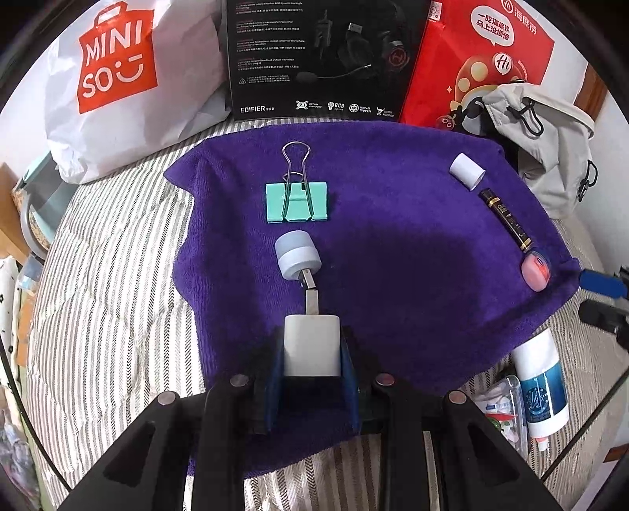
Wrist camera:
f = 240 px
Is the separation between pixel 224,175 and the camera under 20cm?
yes
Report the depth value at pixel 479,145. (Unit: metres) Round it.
About 0.21m from the camera.
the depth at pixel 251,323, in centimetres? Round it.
Looks like 12cm.
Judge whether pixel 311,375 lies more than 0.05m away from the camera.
yes
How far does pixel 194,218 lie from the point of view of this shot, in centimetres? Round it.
12cm.
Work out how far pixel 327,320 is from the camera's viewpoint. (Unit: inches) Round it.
Roughly 4in from the viewpoint.
